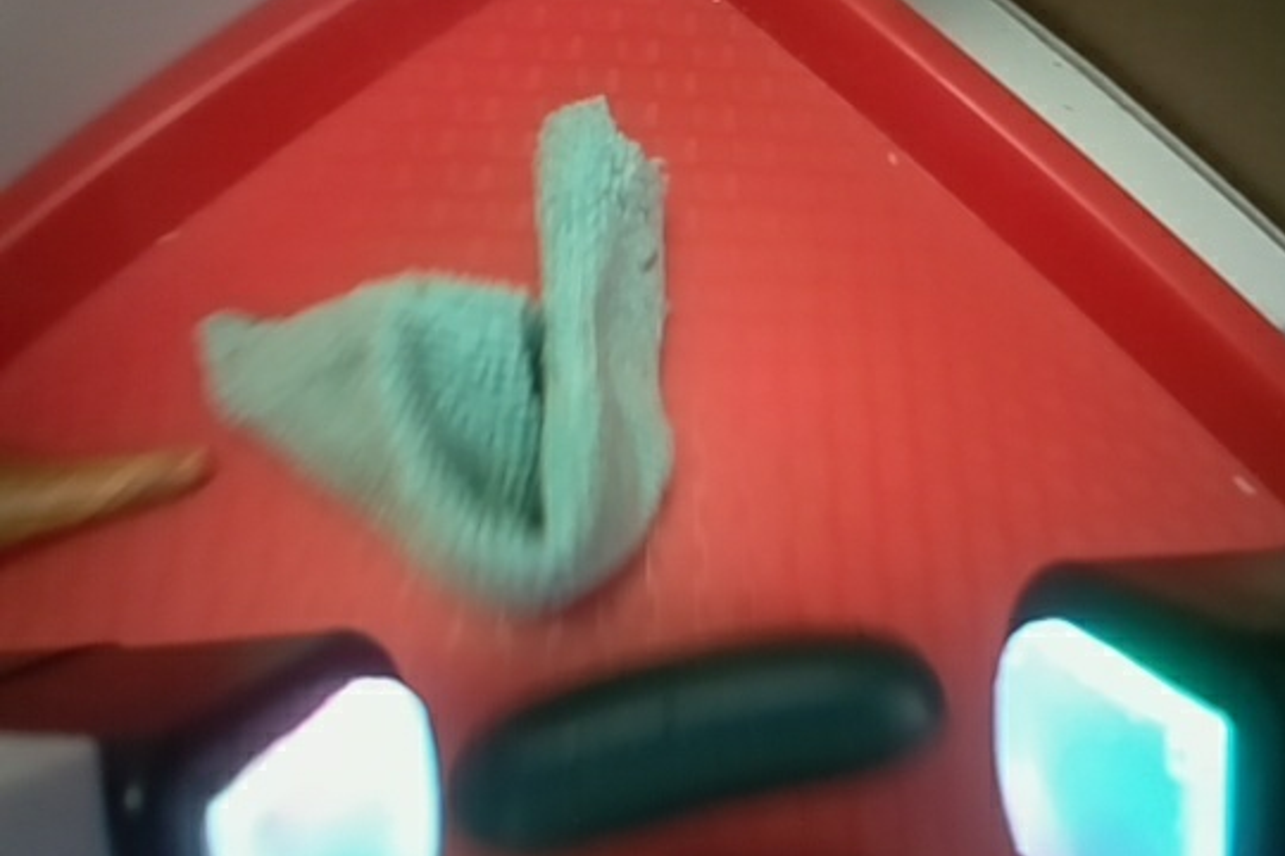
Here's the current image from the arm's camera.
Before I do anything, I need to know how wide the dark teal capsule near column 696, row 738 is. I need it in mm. 21 mm.
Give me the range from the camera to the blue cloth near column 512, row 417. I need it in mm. 102 mm.
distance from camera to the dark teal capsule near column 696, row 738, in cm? 11 cm.
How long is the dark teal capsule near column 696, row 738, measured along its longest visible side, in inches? 3 in.
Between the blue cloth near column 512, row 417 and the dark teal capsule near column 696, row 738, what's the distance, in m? 0.05 m.
